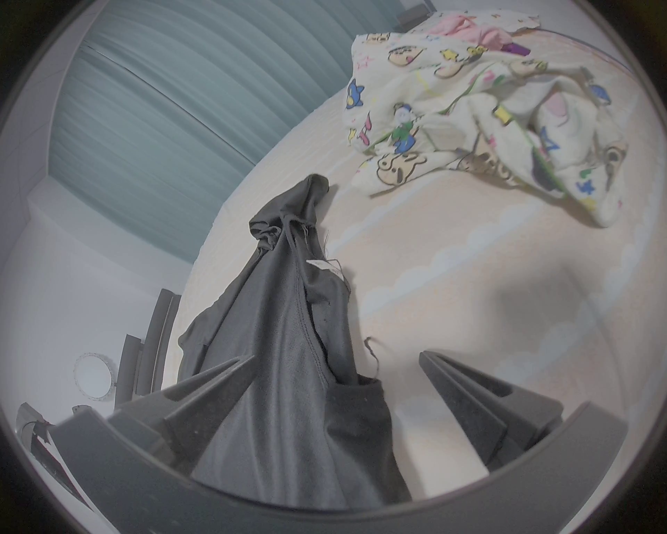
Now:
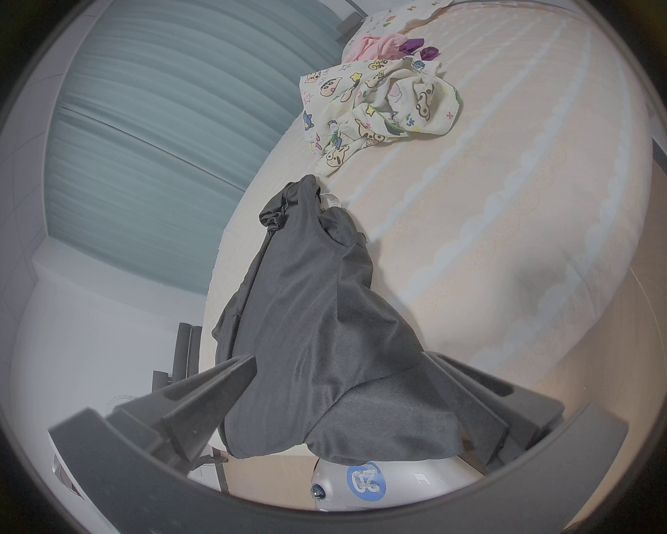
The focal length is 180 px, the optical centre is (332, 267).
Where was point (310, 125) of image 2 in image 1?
[356, 103]
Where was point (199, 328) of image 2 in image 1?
[181, 298]
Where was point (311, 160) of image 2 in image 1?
[343, 155]
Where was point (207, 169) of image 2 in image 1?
[219, 133]
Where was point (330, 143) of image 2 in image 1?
[388, 139]
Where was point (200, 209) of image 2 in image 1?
[203, 175]
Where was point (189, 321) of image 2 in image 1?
[172, 289]
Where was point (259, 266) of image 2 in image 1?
[239, 293]
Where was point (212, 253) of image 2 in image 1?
[208, 223]
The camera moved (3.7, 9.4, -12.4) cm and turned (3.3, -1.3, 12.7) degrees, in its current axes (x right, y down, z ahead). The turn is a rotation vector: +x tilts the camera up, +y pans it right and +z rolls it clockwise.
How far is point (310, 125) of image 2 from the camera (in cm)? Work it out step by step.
Match in image 1: (356, 103)
Lens distortion: too large to triangulate
Depth by eye ≈ 32.0 cm
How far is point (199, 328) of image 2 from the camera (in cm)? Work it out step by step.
Match in image 1: (181, 298)
Lens distortion: too large to triangulate
Depth by eye ≈ 187.7 cm
